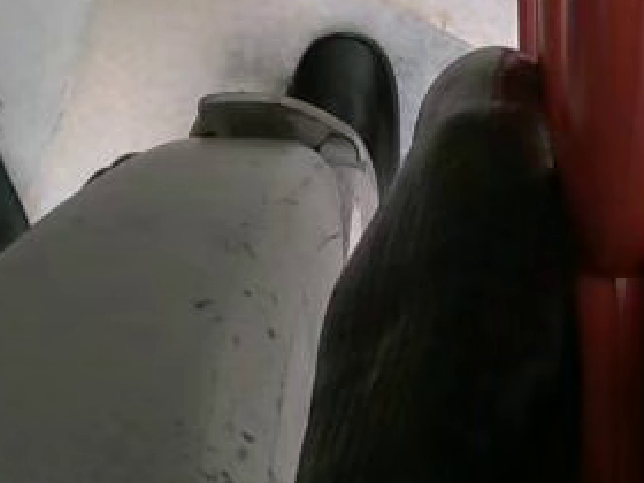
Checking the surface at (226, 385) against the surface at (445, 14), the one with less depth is the surface at (226, 385).
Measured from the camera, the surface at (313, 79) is 59.6 centimeters away.
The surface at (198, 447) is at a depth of 12.6 centimeters.
